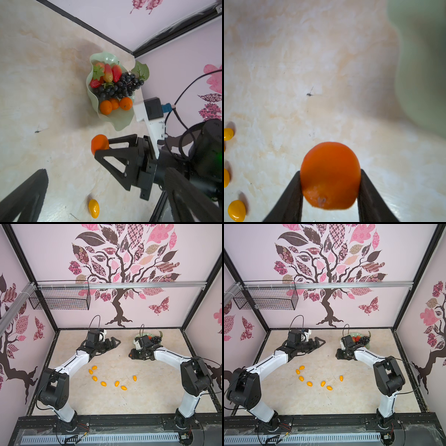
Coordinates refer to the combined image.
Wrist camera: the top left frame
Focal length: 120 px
### What direction, left or right, puts the gripper in line with the fruit bowl seen at (119, 123)?
right

### Tell me how far into the scene the fruit bowl seen at (119, 123) sits, measured from the camera.
384 millimeters

